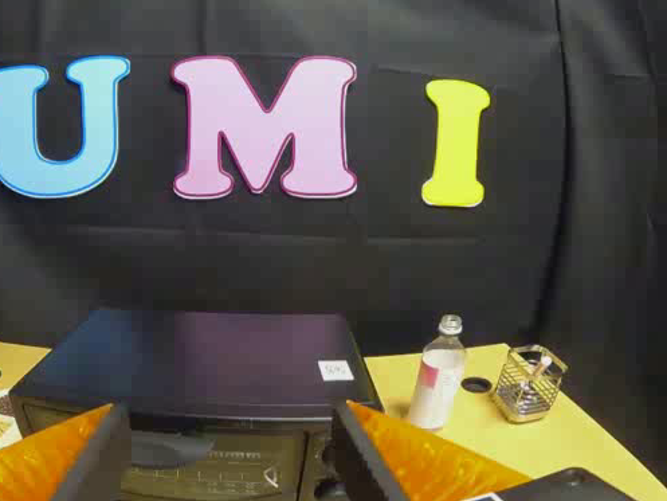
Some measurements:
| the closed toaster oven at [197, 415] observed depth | 31.5 centimeters |
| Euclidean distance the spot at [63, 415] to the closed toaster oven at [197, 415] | 12.2 centimeters |
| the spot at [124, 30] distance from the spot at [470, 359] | 101.4 centimeters |
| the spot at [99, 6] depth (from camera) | 66.1 centimeters |
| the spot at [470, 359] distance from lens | 83.3 centimeters |
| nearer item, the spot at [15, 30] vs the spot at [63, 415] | the spot at [63, 415] |
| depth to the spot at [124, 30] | 68.9 centimeters |
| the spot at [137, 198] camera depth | 77.6 centimeters |
